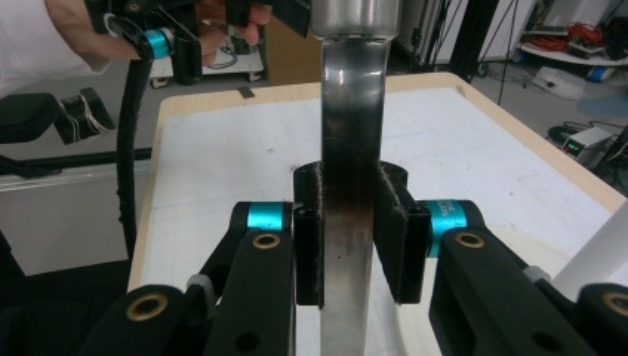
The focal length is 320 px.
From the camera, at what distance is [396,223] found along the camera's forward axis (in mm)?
77

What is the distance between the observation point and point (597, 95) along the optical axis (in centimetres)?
210.5

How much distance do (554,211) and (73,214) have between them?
141.7cm

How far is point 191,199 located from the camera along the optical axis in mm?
364

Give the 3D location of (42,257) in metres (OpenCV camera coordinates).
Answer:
(-0.880, 0.259, 1.035)

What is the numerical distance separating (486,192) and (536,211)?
2.18 inches

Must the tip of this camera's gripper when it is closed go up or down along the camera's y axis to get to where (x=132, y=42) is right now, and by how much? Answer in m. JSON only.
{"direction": "up", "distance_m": 0.084}

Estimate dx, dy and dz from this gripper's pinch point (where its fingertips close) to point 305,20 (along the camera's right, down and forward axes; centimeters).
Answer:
(-1.5, -12.2, 12.3)

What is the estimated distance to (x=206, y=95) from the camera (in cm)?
57.9

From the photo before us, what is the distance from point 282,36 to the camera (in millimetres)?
1781

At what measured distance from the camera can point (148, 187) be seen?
377mm

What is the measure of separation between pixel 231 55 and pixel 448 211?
2219 millimetres

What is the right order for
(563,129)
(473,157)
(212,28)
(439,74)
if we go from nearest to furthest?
(212,28) < (473,157) < (439,74) < (563,129)

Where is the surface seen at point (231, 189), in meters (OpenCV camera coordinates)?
(-0.096, 0.014, 0.378)

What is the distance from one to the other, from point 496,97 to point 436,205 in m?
2.324

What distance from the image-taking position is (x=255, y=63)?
2016 mm

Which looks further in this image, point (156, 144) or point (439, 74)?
point (439, 74)

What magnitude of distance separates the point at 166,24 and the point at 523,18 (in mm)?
2506

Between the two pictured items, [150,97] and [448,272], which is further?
[150,97]

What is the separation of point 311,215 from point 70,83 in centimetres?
239.5

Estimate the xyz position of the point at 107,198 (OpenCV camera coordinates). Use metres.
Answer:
(-0.799, 0.079, 1.238)

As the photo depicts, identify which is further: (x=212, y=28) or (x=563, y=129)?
(x=563, y=129)

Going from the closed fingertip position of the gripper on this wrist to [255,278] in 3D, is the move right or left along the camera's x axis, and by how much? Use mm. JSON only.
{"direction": "left", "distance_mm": 19}

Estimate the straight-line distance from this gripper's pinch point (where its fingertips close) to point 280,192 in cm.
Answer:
26.9

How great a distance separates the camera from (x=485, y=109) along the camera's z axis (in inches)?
22.55

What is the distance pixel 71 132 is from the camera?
143.0cm

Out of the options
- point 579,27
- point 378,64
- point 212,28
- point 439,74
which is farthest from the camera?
point 579,27
